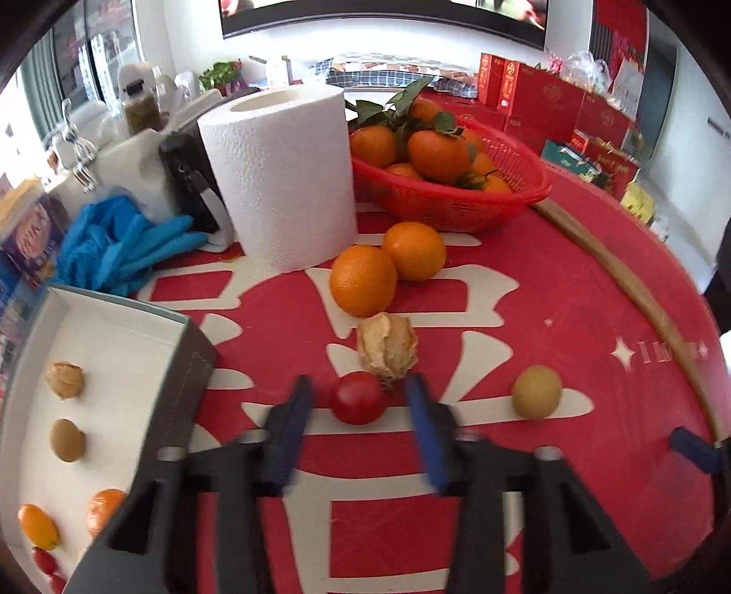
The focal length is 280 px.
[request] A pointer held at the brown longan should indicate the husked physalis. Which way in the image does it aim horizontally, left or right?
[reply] left
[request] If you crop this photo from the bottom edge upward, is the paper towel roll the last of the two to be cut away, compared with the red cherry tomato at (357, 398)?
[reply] yes
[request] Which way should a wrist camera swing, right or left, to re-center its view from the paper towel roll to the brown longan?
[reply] right
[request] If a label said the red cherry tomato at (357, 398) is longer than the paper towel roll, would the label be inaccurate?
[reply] yes
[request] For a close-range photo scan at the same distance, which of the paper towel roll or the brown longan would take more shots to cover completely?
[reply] the paper towel roll
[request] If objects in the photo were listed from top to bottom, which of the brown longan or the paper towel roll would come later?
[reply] the brown longan
